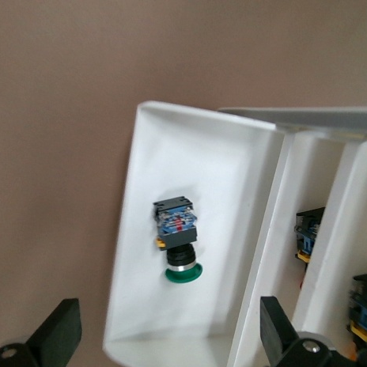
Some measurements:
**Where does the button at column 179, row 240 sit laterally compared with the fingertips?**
right 2mm

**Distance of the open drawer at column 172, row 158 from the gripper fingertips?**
154mm

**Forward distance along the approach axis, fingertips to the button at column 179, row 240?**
118mm

